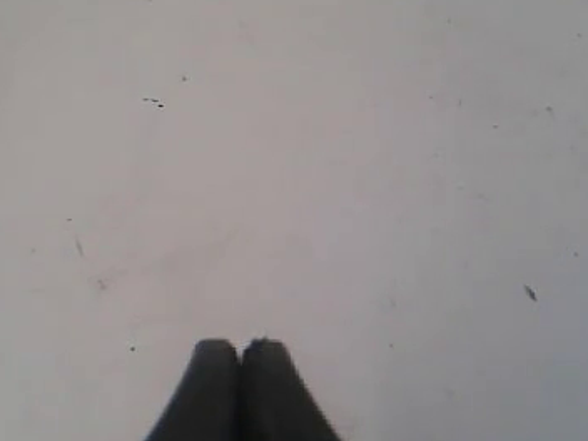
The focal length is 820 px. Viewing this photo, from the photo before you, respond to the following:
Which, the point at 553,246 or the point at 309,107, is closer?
the point at 553,246

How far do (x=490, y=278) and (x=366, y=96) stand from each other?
8.3cm

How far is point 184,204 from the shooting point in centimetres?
26.4

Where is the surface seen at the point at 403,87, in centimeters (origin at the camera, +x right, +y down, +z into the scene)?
(3.9, -4.8, 29.9)

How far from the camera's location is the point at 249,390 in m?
0.10

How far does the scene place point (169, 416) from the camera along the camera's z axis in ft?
0.31

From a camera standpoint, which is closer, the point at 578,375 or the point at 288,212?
the point at 578,375

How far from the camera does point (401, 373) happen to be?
231 mm

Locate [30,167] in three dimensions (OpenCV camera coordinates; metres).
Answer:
(-0.089, -0.018, 0.273)

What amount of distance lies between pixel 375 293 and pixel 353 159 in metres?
0.05

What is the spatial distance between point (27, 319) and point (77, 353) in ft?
0.07

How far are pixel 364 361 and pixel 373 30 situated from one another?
14.2 centimetres

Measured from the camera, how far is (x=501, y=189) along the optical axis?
0.27 meters

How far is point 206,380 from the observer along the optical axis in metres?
0.10

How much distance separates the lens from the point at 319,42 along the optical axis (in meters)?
0.31

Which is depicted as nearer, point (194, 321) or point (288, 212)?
point (194, 321)

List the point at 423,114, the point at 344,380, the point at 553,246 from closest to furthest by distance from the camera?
the point at 344,380
the point at 553,246
the point at 423,114

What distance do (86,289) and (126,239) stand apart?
21mm

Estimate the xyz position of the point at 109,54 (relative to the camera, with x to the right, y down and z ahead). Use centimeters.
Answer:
(-7.1, -6.4, 30.9)

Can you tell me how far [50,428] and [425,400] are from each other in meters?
0.10

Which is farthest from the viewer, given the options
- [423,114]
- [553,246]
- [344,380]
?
[423,114]

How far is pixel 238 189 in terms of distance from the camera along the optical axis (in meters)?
0.27

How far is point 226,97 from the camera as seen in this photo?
295 millimetres
